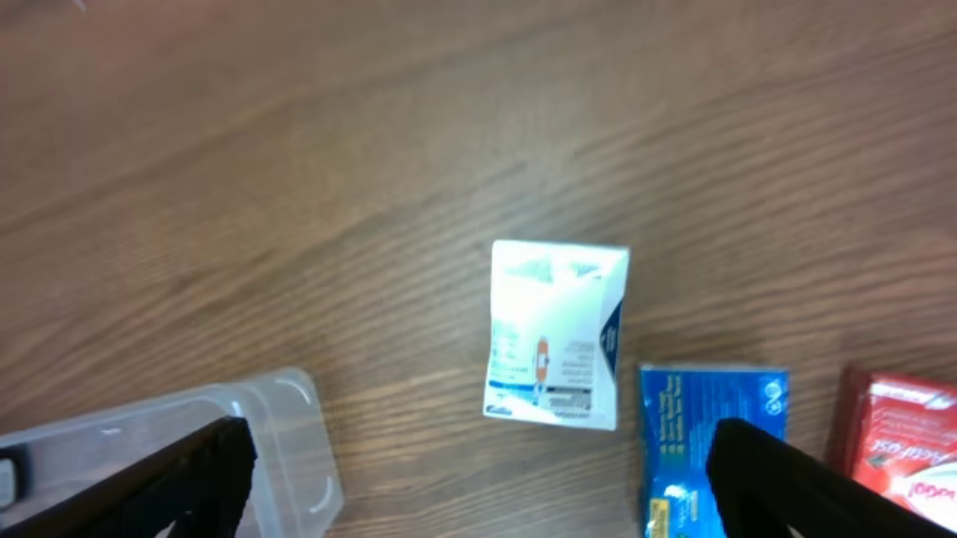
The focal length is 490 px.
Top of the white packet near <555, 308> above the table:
4 cm
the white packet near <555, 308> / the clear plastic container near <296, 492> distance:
24 cm
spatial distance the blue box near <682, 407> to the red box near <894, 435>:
12 cm
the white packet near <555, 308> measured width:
7 cm
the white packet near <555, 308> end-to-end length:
11 cm
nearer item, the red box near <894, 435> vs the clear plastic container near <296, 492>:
the red box
